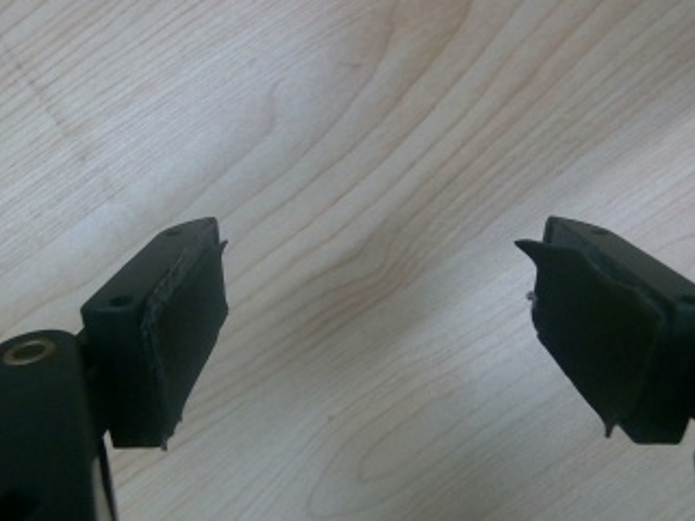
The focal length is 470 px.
* **farther from camera (point x=85, y=411 vs point x=313, y=289):** point x=313, y=289
* **point x=159, y=478 z distance from camera:** 6.4in
* **distance from camera to point x=654, y=90:** 6.5in
* **camera depth of point x=635, y=103:** 6.5in
* **point x=578, y=213 to point x=313, y=289 dist:** 3.8in
* **distance between point x=635, y=103 and point x=85, y=411:** 7.4in
* **camera range to point x=578, y=213:** 6.5in
